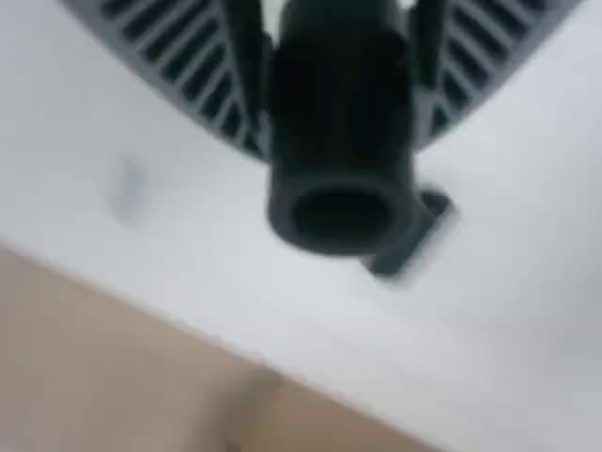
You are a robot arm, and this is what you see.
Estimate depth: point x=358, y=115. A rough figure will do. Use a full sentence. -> Measured from the camera, point x=358, y=115 is 82 millimetres away.
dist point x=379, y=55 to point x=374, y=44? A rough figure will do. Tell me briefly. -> Straight-line distance, point x=379, y=55 to point x=374, y=44: 2 millimetres.
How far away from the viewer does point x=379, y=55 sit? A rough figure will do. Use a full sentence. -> Relative to the camera, point x=379, y=55 sits at a depth of 85 millimetres.
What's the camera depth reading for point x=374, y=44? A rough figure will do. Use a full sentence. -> The distance between the lens and point x=374, y=44 is 85 millimetres.
